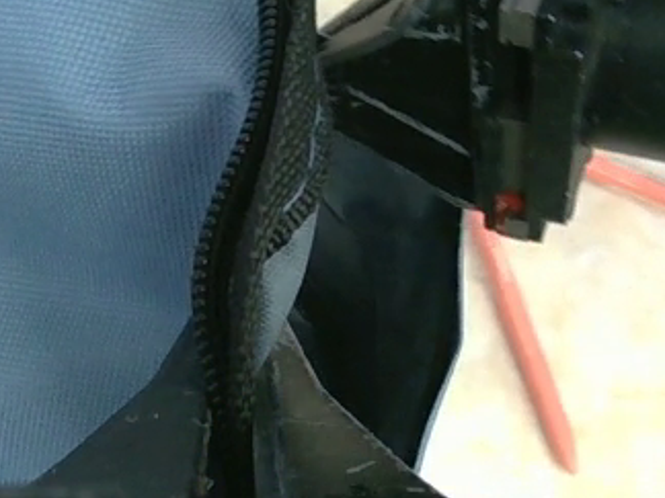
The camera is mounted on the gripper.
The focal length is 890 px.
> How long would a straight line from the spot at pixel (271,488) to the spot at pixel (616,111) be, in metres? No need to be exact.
around 0.15 metres
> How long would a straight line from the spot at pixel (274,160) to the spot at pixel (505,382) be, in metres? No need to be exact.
around 0.31 metres
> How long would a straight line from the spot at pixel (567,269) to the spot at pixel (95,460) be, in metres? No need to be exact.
around 0.37 metres
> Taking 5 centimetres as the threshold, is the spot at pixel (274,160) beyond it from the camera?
yes
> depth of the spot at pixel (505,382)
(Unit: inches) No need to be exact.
around 16 inches
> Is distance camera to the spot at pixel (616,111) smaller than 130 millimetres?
no
